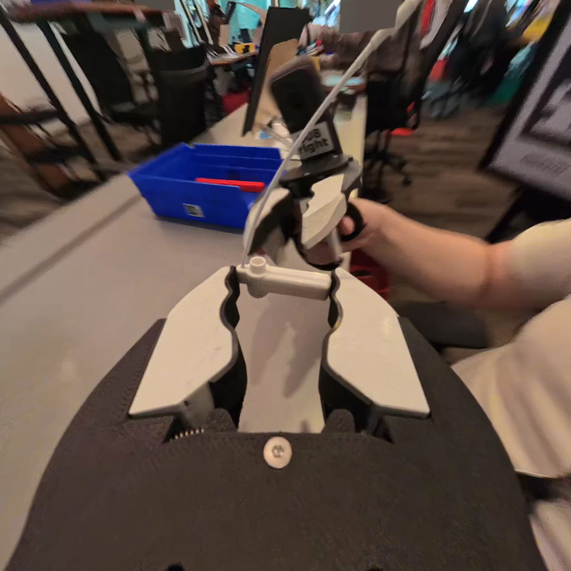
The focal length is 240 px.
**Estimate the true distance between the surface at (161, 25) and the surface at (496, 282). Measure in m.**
approx. 3.377 m

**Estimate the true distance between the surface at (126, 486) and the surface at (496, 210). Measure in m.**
approx. 2.376 m

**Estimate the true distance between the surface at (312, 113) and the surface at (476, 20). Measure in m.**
approx. 4.692 m

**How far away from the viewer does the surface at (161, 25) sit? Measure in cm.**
approx. 221.7 cm

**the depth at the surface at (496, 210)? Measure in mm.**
approx. 1739 mm

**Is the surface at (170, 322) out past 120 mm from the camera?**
no

